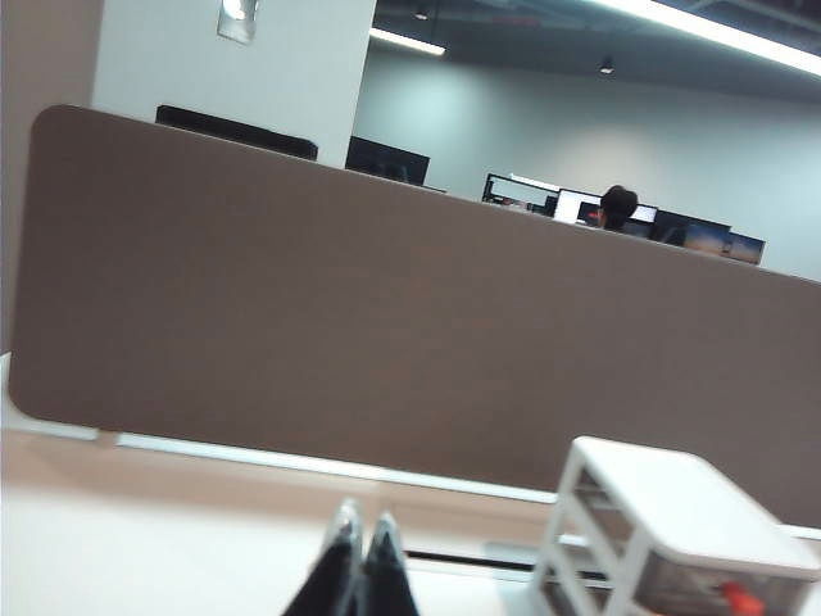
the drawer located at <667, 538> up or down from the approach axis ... down
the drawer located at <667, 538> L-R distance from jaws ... right 17 centimetres
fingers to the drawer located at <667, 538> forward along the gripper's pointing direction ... 21 centimetres
